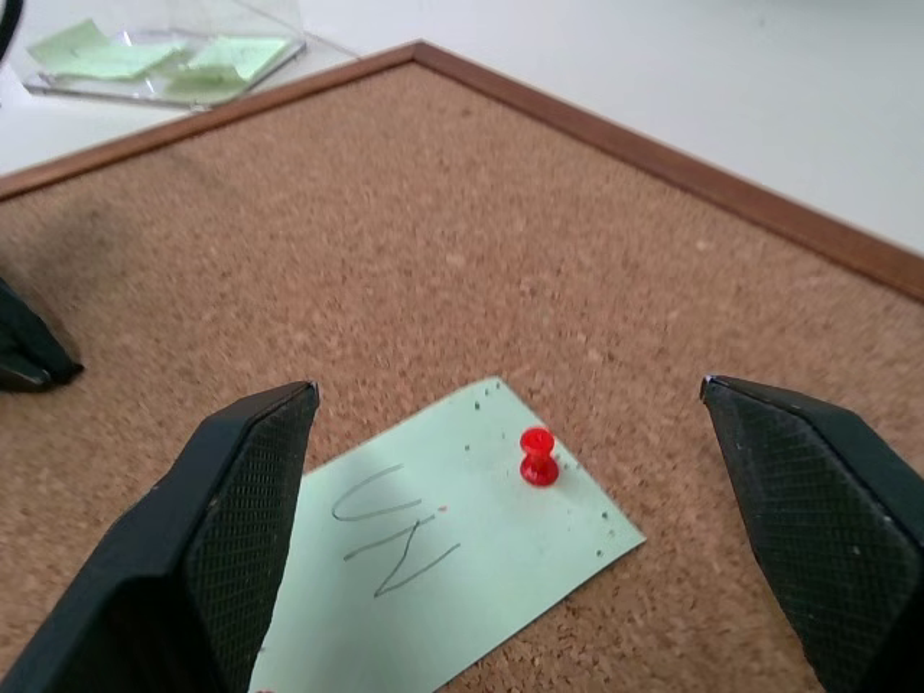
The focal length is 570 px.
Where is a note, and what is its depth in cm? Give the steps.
Pixel: (435, 571)
Edge pixels: (336, 458), (480, 659)
Size in the image = √((480 − 336)² + (659 − 458)²) = 247 px
True size ≈ 5.1 cm
Distance = focal length × true size / size in the image = 570 × 5.1 / 247 = 11.8 cm
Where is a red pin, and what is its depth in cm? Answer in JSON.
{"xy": [537, 456], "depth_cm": 11.6}
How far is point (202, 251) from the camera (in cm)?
18.6
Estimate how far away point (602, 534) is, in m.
0.112
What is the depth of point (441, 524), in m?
0.115
